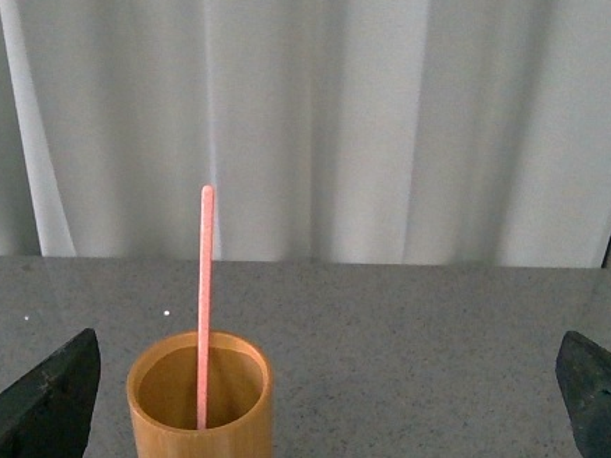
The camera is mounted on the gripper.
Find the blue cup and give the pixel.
I can't spot any blue cup.
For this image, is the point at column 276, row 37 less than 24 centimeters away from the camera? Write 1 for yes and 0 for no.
0
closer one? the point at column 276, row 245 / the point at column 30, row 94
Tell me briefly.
The closer one is the point at column 30, row 94.
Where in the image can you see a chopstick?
column 204, row 298
